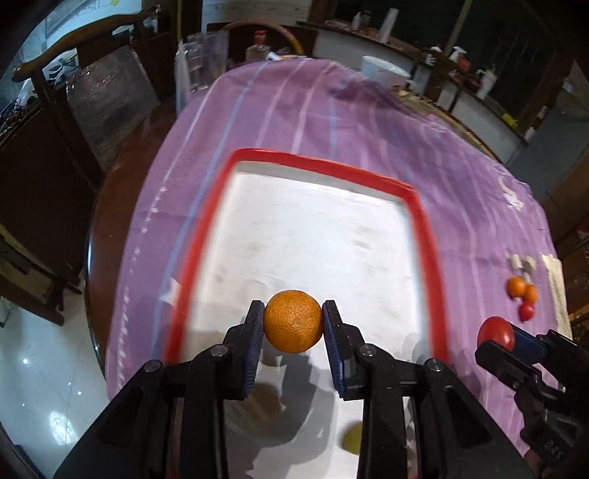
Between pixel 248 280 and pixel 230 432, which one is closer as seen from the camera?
pixel 230 432

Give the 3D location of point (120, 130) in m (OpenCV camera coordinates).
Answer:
(-0.426, -0.290, 0.381)

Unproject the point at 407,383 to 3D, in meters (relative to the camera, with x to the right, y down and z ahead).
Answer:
(0.040, 0.047, 0.061)

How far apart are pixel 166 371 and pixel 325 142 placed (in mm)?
269

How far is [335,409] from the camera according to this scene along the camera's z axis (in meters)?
0.135

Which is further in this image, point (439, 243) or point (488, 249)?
point (488, 249)

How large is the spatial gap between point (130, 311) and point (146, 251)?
56 mm

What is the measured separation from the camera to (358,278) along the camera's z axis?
0.625 ft

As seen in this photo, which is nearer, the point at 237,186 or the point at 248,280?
the point at 248,280

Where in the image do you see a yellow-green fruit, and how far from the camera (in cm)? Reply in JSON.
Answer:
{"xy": [352, 437], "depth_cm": 12.4}

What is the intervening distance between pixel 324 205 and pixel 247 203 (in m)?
0.076

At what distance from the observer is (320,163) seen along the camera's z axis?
21.7 centimetres

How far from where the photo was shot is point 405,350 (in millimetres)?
164

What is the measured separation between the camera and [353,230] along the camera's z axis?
214 millimetres

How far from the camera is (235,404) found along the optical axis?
0.416ft

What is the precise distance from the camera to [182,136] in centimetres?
21.1

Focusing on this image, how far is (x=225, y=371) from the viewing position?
7.1 centimetres

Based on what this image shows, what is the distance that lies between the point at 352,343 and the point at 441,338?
0.421ft
